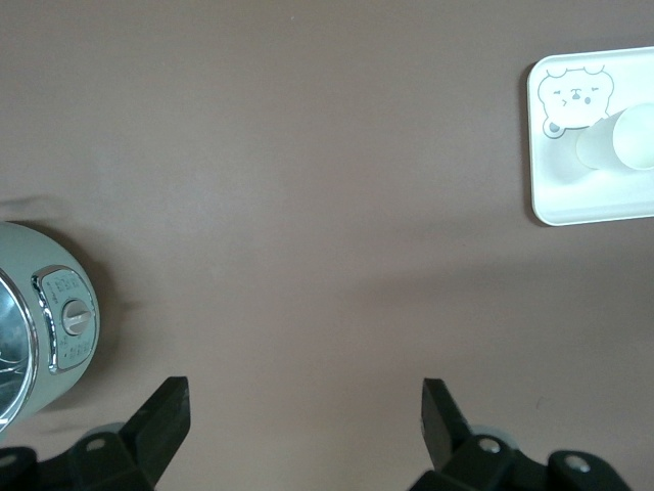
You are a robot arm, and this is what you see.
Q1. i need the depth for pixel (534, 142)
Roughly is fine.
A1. 53 cm

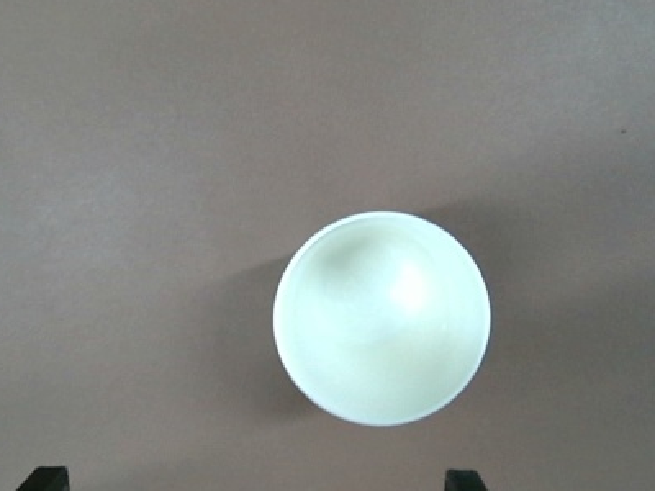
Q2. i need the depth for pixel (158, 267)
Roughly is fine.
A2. 31 cm

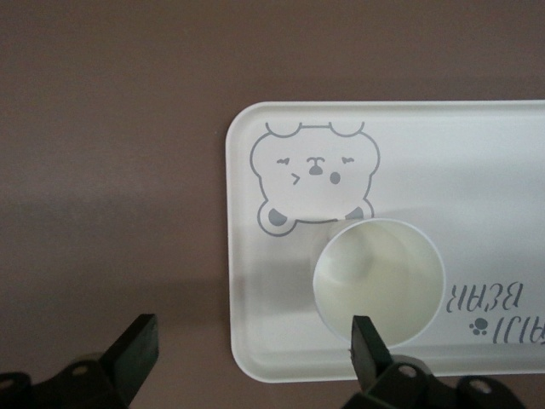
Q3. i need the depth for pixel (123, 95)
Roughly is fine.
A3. 26 cm

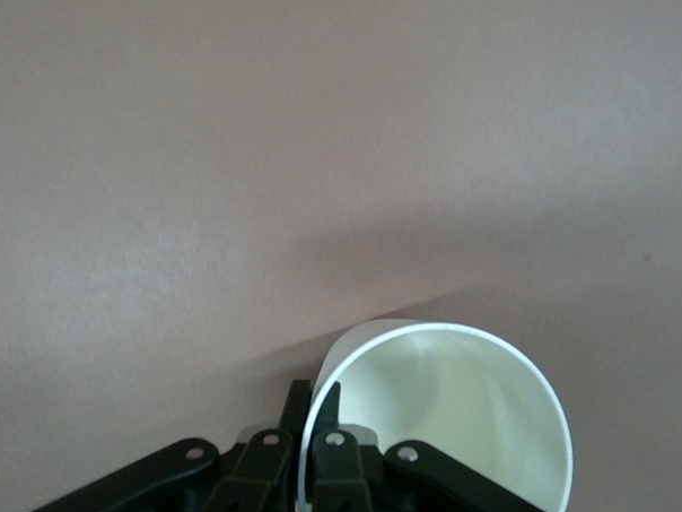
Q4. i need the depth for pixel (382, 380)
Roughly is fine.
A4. 20 cm

